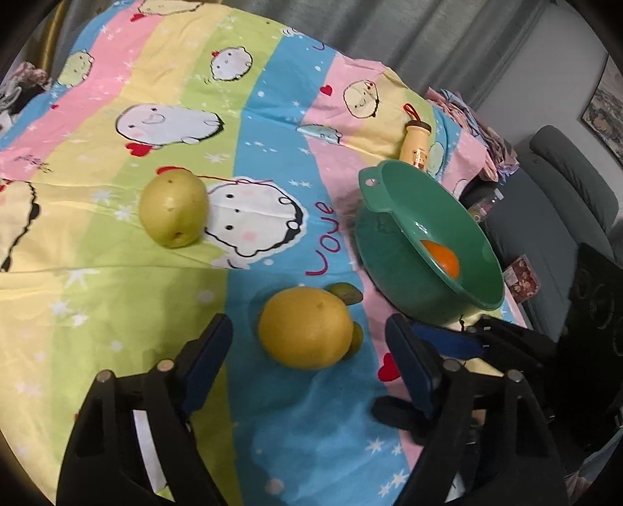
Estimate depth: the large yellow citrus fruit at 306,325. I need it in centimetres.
Roughly 11.9 cm from the viewpoint.
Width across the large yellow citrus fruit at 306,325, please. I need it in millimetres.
Just about 54 mm.
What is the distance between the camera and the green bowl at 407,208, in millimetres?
Roughly 314 mm.
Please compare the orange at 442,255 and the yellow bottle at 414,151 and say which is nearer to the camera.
The orange is nearer the lens.
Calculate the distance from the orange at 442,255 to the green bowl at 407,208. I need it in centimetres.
approx 11.8 cm
